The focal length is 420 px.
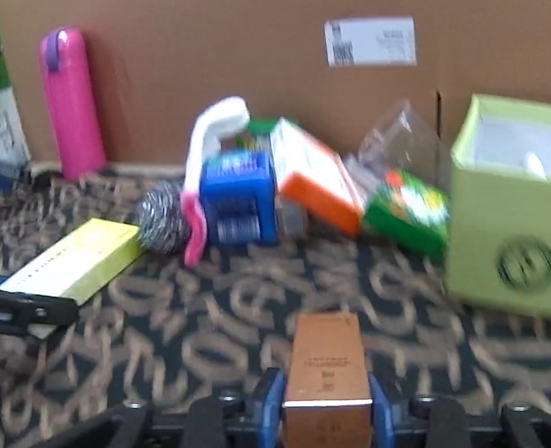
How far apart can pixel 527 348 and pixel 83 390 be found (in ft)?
0.81

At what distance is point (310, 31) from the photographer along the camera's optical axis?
1.191 ft

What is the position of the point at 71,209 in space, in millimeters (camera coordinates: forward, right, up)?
(436, -227, 21)

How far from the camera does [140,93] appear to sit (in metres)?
0.49

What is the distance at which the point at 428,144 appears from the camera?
332 mm

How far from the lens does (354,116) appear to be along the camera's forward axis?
1.261 feet

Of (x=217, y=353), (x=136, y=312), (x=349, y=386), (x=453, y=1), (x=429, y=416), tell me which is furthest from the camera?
(x=453, y=1)

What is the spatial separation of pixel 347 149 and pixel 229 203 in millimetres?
154

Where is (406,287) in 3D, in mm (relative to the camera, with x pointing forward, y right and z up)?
(254, 81, -39)

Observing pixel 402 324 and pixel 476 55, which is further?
pixel 476 55

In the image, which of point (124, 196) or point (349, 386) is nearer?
point (349, 386)

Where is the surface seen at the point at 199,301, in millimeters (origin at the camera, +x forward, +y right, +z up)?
(269, -49, -49)

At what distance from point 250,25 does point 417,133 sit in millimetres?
194

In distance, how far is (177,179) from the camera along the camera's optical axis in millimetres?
470

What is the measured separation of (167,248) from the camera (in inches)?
12.56

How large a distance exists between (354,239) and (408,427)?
23.2cm

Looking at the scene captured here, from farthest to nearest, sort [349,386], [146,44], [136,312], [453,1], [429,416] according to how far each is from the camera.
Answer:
[146,44] > [453,1] > [136,312] > [349,386] > [429,416]

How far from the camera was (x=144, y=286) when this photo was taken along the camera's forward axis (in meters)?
0.29

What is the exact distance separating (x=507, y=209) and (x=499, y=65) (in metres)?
0.18

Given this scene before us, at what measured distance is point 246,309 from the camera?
25.6cm

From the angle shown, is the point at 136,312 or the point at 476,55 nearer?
the point at 136,312

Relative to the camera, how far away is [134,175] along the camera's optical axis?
1.635 feet

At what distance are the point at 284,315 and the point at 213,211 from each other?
0.322ft
